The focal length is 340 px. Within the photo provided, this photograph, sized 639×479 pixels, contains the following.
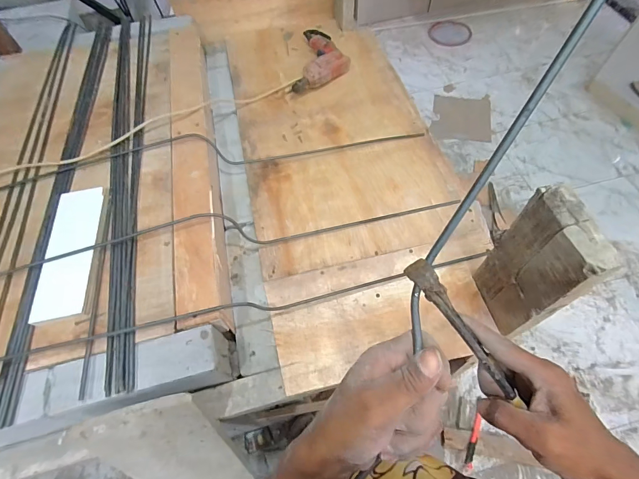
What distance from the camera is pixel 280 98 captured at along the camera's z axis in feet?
3.30

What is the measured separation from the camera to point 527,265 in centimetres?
50.6

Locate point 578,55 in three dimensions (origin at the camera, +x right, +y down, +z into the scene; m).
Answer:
(1.554, -1.104, 2.028)

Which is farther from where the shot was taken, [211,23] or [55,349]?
[211,23]

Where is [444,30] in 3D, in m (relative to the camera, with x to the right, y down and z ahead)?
(0.858, -1.439, 2.326)

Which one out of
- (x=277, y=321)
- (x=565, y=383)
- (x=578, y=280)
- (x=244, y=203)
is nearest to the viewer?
(x=565, y=383)

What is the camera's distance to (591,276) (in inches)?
15.95

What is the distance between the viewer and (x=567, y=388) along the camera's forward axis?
0.26 meters

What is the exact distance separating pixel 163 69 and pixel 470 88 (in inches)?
72.37

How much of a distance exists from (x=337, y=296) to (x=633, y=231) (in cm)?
168.2

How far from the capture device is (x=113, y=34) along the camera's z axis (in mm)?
1045

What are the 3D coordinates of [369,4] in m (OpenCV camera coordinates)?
(0.343, -1.621, 2.330)

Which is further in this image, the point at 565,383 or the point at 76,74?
the point at 76,74

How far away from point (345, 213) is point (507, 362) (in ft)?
1.74

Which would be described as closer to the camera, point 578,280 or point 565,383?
point 565,383

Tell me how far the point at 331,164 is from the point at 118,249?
0.51 meters

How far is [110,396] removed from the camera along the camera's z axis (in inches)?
20.12

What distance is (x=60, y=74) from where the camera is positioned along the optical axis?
919 millimetres

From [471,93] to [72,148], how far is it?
6.826ft

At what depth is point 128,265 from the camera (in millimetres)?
622

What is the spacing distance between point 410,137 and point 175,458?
863 millimetres

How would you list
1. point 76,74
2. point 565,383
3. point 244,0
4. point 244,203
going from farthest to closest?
1. point 244,0
2. point 76,74
3. point 244,203
4. point 565,383

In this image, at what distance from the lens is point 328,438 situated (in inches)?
9.58
